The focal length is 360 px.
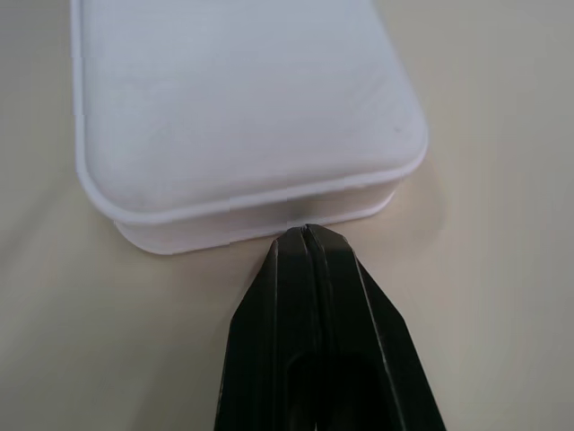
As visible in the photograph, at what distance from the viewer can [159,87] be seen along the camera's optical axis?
0.090m

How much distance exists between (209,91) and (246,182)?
2.9 centimetres

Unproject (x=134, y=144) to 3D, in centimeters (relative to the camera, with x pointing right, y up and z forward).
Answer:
(-3.5, 1.7, 8.3)

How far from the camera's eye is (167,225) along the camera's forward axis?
0.264 ft

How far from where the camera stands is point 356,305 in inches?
2.44

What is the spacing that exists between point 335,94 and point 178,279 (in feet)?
0.214

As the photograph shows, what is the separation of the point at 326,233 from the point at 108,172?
2.02 inches

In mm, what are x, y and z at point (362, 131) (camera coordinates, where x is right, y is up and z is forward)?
(20, 21, 88)

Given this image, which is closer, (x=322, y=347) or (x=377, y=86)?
(x=322, y=347)

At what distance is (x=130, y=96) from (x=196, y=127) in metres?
0.020

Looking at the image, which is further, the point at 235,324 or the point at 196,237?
the point at 196,237

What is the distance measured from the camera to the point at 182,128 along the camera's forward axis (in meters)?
0.086

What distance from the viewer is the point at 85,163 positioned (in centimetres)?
8.3

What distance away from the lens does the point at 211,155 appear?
0.083 metres

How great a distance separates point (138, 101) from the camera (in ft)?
0.289

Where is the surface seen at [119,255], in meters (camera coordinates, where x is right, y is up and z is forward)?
(-0.046, -0.011, 0.100)

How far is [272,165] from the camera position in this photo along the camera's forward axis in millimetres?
82

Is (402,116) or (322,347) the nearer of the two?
(322,347)

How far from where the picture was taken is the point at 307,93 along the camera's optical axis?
92mm

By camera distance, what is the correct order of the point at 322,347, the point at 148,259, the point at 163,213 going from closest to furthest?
1. the point at 322,347
2. the point at 163,213
3. the point at 148,259

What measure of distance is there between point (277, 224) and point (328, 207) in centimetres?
1.4

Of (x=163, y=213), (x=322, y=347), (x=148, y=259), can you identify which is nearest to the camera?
(x=322, y=347)

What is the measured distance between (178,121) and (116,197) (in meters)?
0.024
